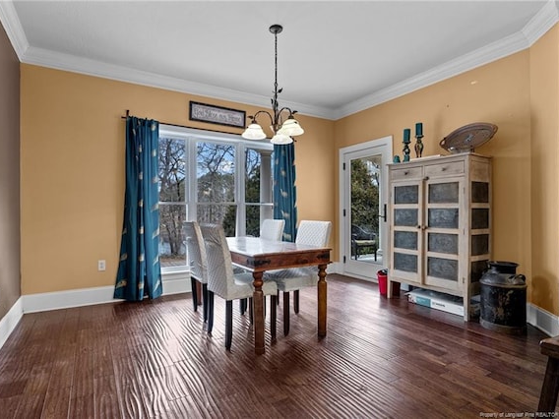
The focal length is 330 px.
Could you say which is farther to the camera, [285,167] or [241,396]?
[285,167]

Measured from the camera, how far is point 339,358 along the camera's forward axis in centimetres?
247

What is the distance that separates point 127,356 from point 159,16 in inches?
112

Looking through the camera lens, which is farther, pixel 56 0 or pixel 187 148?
pixel 187 148

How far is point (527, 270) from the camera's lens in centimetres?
327

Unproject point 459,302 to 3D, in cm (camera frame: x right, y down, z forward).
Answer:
(191, 99, 355)

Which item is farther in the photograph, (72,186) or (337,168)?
(337,168)

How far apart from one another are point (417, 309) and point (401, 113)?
2602 millimetres

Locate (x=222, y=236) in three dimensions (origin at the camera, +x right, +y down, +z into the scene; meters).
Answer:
(-0.43, 0.21, 2.50)

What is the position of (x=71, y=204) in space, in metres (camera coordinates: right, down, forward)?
(-2.38, -0.06, 3.68)

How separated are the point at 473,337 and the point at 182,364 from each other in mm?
2427

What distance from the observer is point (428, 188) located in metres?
3.74

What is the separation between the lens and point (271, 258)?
102 inches

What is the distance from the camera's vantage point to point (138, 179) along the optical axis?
3.97 m

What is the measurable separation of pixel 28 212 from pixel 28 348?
5.10ft

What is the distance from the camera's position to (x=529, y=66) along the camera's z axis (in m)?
3.27

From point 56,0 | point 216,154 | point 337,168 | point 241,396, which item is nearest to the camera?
point 241,396

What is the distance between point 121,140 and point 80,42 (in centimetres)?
109

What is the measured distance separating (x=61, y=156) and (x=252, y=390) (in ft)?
10.8

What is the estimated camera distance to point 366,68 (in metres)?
4.05

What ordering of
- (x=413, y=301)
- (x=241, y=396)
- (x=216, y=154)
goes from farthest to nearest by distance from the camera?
(x=216, y=154)
(x=413, y=301)
(x=241, y=396)

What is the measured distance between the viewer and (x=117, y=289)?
12.8 ft

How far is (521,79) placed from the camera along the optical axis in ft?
11.0
